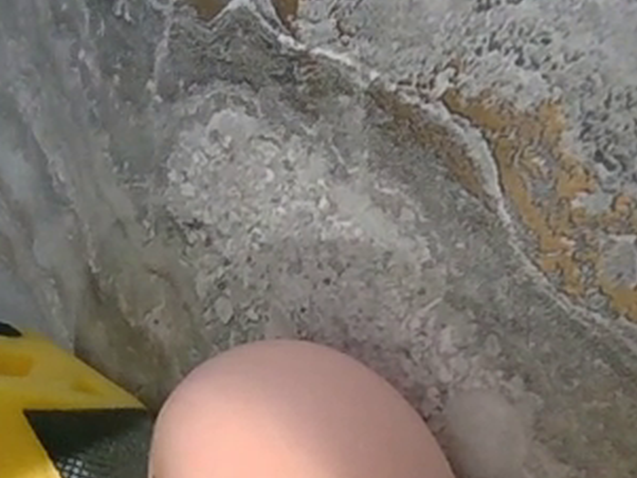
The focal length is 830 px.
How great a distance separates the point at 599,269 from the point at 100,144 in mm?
90

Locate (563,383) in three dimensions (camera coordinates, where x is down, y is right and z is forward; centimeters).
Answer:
(1.6, 2.8, 9.1)

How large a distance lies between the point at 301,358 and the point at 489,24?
0.152 feet

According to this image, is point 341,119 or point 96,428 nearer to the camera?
point 341,119

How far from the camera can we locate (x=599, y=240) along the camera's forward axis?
8.5cm

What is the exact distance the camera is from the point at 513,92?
3.54 inches

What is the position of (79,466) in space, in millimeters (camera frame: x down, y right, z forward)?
(38, -39, 139)

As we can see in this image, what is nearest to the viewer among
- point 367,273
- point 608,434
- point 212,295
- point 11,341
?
point 608,434

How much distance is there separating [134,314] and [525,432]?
77 mm

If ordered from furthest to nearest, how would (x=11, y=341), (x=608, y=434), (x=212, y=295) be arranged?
(x=11, y=341)
(x=212, y=295)
(x=608, y=434)

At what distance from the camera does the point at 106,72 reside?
0.14 meters

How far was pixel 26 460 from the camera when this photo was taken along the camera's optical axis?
0.456 ft

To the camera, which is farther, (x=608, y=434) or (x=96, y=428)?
(x=96, y=428)

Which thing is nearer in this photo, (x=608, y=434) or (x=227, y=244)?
(x=608, y=434)

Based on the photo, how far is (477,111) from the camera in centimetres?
9.4

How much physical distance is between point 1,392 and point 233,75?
6.4 centimetres

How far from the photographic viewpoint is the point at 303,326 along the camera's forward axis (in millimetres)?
118

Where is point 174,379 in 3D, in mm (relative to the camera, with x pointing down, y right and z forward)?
(24, -24, 142)

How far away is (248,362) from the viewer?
0.11 m

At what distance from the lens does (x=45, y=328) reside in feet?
0.55

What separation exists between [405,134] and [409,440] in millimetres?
37

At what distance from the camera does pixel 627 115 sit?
81 mm

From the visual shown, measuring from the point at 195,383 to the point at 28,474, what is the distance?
0.05 metres
